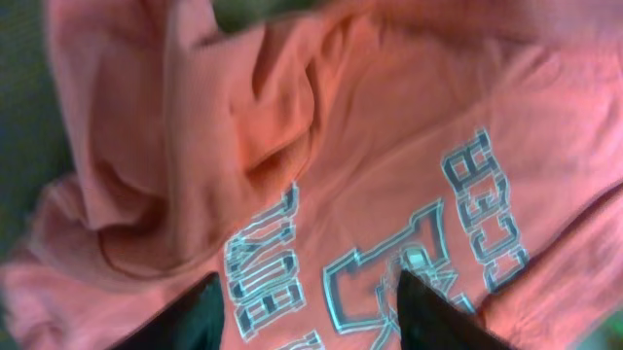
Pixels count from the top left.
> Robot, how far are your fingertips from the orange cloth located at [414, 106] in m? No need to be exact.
~0.16m
